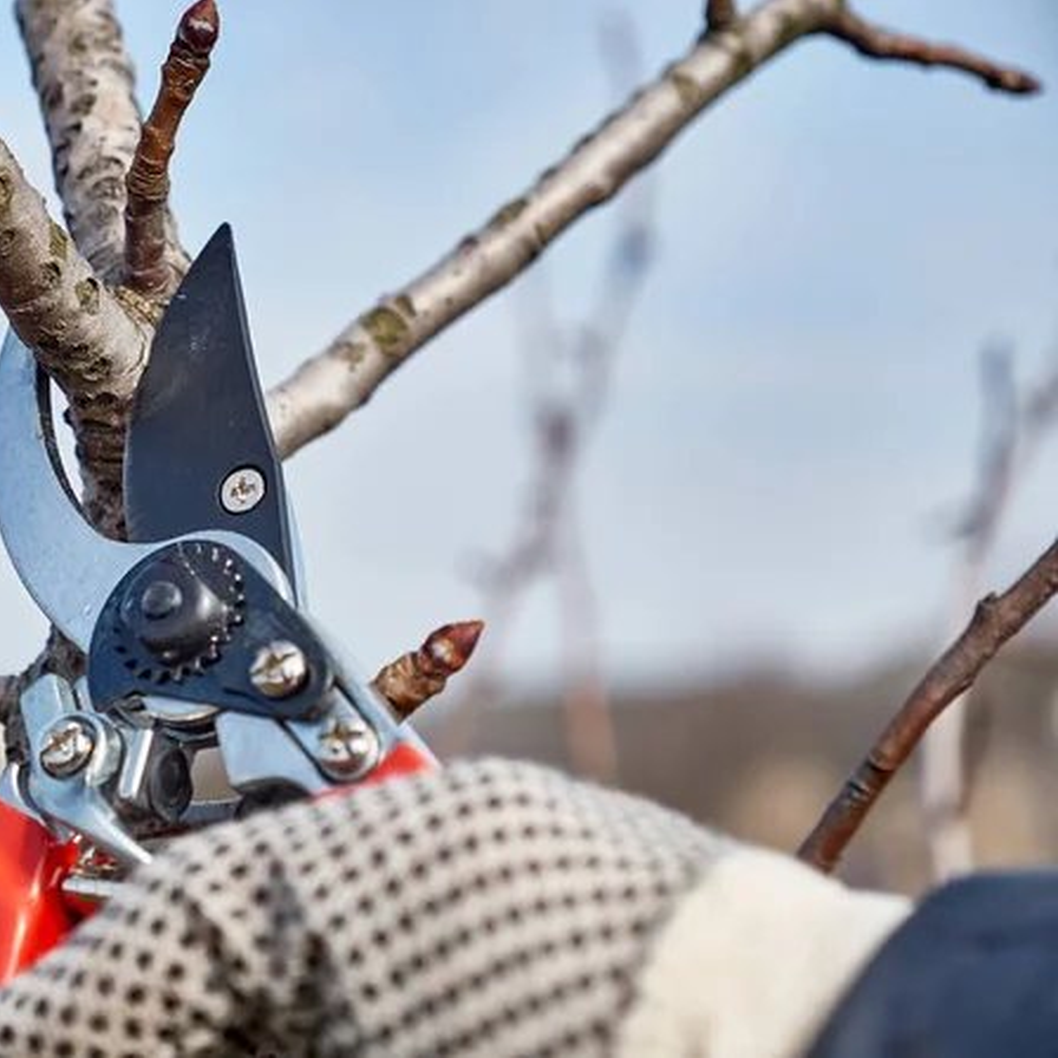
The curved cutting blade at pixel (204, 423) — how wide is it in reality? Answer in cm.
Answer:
2.5 centimetres
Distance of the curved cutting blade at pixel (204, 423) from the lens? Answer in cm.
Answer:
52.2 centimetres
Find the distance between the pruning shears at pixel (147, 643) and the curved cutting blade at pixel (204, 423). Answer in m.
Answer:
0.051 metres
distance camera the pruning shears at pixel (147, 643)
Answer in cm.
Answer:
48.9 centimetres
